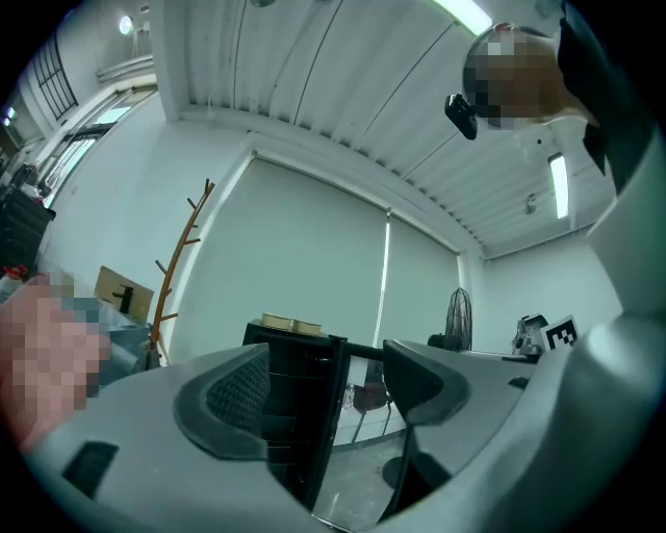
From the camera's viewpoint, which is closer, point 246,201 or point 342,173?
point 246,201

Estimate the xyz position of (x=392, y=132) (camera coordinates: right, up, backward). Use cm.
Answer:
(64.6, 137.3, -124.2)

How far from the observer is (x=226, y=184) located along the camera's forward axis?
44.22 inches

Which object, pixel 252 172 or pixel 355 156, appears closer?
pixel 252 172

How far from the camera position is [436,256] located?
2.08 meters

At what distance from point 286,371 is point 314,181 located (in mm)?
1702

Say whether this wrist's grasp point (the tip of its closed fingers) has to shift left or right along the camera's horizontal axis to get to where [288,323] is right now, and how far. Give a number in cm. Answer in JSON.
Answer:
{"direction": "left", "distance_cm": 16.9}

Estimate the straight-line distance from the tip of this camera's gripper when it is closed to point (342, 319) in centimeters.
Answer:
131.6

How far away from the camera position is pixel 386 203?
70.49 inches

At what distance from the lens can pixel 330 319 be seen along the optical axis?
1314 mm

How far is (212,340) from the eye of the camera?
0.93m

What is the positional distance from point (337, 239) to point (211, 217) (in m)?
1.14

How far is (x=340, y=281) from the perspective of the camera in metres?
1.43

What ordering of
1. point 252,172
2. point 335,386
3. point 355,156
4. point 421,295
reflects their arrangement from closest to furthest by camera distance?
point 335,386, point 252,172, point 355,156, point 421,295

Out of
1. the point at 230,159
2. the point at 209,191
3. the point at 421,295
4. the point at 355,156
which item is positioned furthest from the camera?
the point at 421,295

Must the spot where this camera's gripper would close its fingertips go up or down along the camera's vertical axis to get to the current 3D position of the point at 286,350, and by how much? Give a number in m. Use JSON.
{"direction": "down", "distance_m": 0.265}

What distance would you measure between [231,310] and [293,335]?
2.544 feet

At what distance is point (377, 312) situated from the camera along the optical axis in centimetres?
149.3

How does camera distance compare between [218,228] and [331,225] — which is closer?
[218,228]

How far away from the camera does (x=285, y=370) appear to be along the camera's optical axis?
538 millimetres

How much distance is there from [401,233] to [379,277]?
724 mm

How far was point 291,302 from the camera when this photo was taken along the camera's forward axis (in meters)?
1.22

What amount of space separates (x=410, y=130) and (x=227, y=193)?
1861 millimetres

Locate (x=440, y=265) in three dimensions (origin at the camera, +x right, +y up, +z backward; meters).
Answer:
(1.675, 0.017, -2.072)

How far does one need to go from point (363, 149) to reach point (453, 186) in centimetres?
127.2

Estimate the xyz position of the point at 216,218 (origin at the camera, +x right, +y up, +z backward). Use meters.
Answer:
(-0.953, 0.416, -1.131)

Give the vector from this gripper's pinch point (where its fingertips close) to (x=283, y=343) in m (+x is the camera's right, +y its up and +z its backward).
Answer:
(-0.182, -0.236, -0.439)
